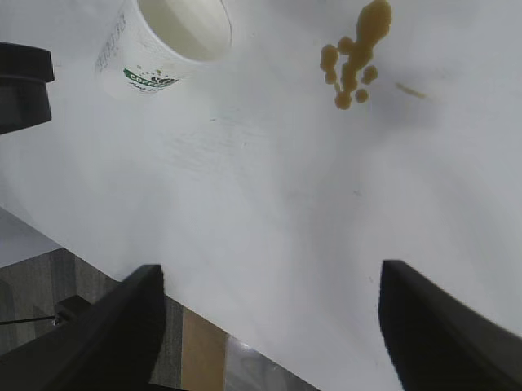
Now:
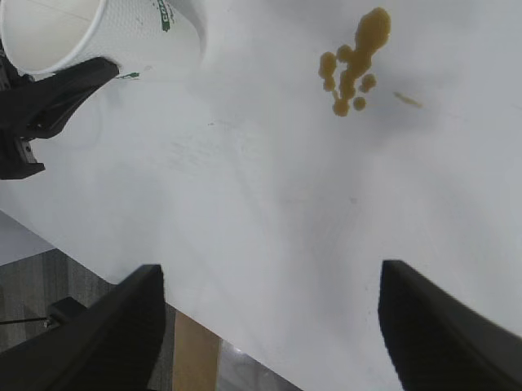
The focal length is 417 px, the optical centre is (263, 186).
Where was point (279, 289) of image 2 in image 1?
[284, 284]
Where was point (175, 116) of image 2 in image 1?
[177, 113]
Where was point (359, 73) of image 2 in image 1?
[360, 65]
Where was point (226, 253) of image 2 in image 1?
[230, 249]
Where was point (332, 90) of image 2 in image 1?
[334, 82]
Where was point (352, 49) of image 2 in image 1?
[353, 41]
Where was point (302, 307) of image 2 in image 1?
[307, 301]
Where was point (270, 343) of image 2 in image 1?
[276, 337]
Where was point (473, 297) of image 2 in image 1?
[479, 288]
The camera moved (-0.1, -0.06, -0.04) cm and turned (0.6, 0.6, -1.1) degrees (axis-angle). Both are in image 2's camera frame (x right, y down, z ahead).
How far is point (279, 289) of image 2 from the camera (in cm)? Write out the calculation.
Match in image 1: (284, 284)
Lens distortion: small
Without the rotation = (284, 284) rotated by (-0.6, -0.6, 1.1) degrees = (278, 289)
Shift in x = 278 - 279 = -1 px, too small to triangulate
Estimated depth ~ 35.9 cm
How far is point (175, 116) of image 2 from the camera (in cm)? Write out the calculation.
Match in image 1: (177, 113)
Lens distortion: small
Without the rotation = (177, 113) rotated by (-0.6, -0.6, 1.1) degrees = (174, 116)
Shift in x = 174 - 175 = -1 px, too small to triangulate
Estimated depth ~ 39.6 cm
